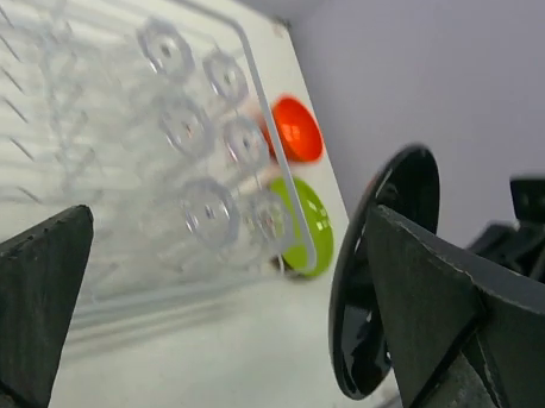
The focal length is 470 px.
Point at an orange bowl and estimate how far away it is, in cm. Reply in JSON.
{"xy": [299, 132], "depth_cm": 74.6}
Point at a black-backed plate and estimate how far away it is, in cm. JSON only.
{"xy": [405, 186], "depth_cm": 26.0}
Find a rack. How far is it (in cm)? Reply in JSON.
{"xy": [30, 90], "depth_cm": 44.4}
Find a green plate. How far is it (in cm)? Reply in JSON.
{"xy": [315, 212], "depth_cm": 71.2}
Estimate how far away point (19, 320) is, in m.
0.105
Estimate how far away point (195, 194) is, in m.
0.398
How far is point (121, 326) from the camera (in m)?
0.419
